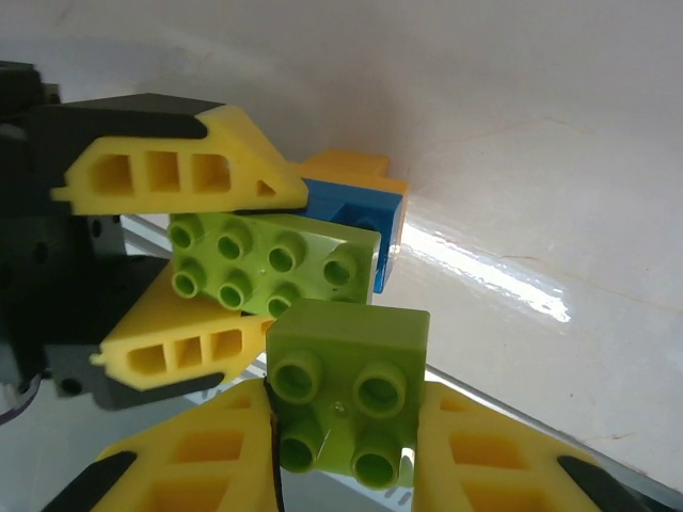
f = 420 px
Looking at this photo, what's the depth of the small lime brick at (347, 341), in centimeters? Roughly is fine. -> 8 centimeters
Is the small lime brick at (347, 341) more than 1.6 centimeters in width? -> Yes
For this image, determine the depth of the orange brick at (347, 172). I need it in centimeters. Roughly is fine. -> 17 centimeters
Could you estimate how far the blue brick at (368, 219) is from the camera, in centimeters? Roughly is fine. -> 13 centimeters
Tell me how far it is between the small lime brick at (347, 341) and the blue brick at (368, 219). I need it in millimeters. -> 63 millimeters
